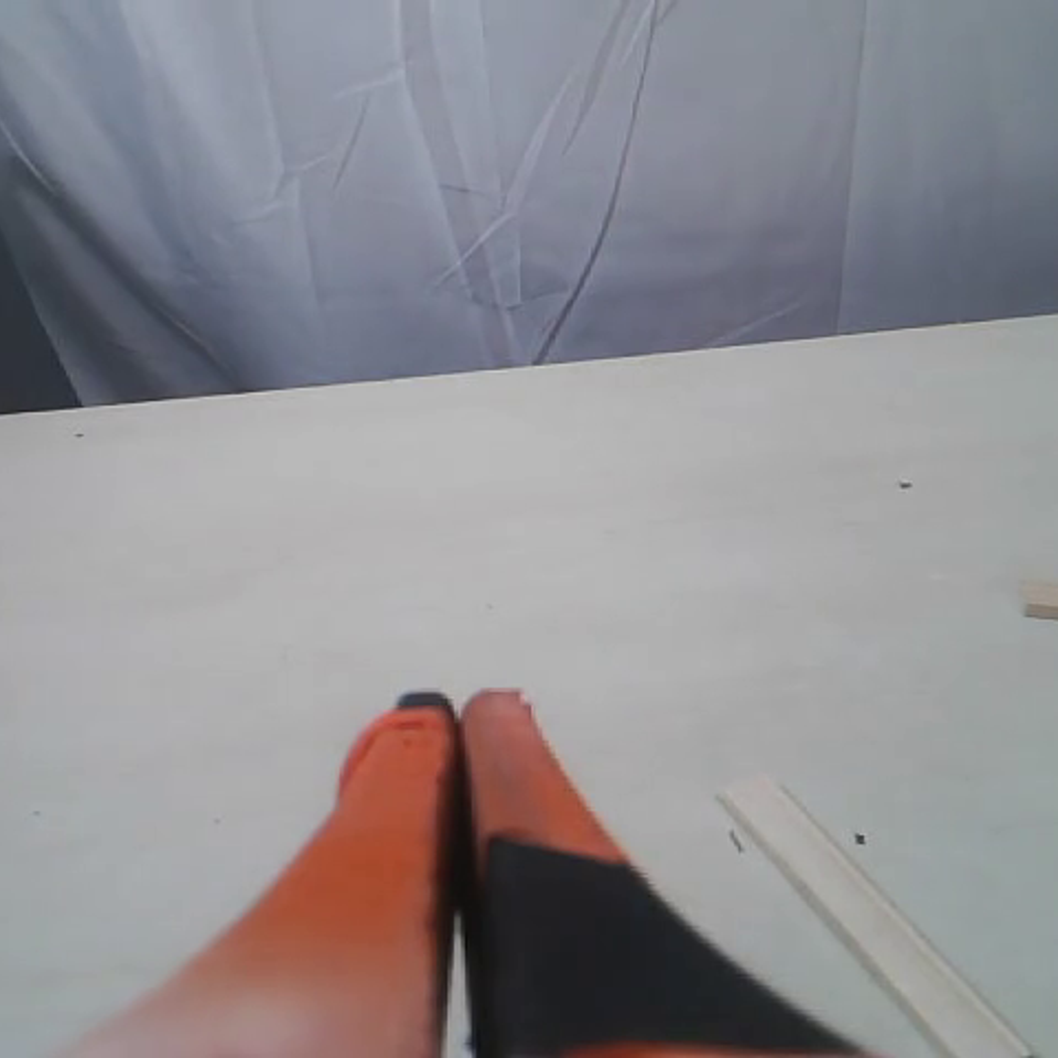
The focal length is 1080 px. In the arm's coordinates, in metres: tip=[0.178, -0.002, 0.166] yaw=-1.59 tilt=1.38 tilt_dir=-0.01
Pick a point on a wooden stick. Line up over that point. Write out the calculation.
Wooden stick: at (873, 926)
Where the gripper would land: below the image
Error right in the image ≈ 0.116 m
Error up in the image ≈ 0.122 m
Image right, in the arm's axes = (cos(yaw), sin(yaw)) = (cos(-1.59), sin(-1.59)) = (-0.019, -1.000)
Image up, in the arm's axes = (-sin(yaw), cos(yaw)) = (1.000, -0.019)
Move = error right × image right + error up × image up = 0.116 × (-0.019, -1.000) + 0.122 × (1.000, -0.019) = (0.120, -0.118) m
New position = tip + move = (0.178, -0.002) + (0.120, -0.118) = (0.298, -0.120) m
Distance to move = √(0.120² + (-0.118)²) = 0.168 m
Lined up to begin with (within 0.02 m)? 0.168 ≥ 0.02, so no
